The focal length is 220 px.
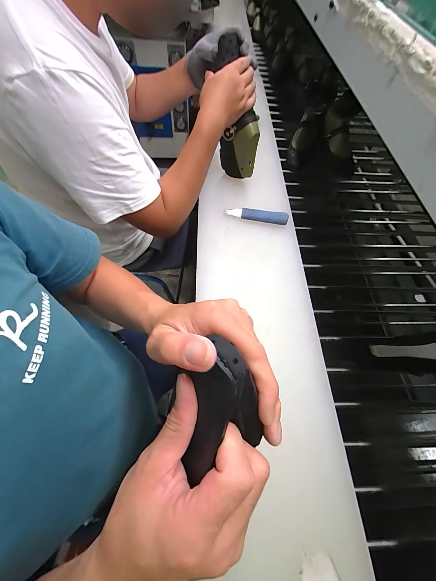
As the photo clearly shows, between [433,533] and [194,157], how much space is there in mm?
957

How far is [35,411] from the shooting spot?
0.653 ft

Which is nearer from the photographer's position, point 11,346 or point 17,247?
point 11,346

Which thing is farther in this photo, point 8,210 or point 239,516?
point 8,210

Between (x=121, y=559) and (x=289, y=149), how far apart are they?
941 mm

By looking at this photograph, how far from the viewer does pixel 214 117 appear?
42.6 centimetres

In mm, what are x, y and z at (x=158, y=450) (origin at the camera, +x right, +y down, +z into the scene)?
(-44, 117, 165)

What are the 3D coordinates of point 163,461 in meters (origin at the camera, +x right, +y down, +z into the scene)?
(-0.039, 0.123, 0.161)

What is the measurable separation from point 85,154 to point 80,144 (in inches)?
0.49

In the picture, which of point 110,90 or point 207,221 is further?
point 207,221

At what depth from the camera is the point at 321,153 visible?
716mm

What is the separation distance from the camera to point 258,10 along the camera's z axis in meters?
1.255

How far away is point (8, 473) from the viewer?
0.581ft

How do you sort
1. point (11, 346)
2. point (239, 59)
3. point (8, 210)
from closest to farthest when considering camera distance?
point (11, 346) < point (8, 210) < point (239, 59)

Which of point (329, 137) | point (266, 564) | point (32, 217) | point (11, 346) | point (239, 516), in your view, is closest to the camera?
point (239, 516)

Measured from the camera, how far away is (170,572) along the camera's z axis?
127mm

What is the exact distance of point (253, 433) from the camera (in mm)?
169

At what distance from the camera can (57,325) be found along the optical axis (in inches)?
9.31

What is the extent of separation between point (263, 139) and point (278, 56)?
2.162ft

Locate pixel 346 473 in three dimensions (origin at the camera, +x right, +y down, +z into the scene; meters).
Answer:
(0.193, 0.275, 0.337)

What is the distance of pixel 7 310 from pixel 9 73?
0.280 m

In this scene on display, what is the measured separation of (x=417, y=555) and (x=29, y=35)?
1067mm

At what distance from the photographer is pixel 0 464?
0.564ft
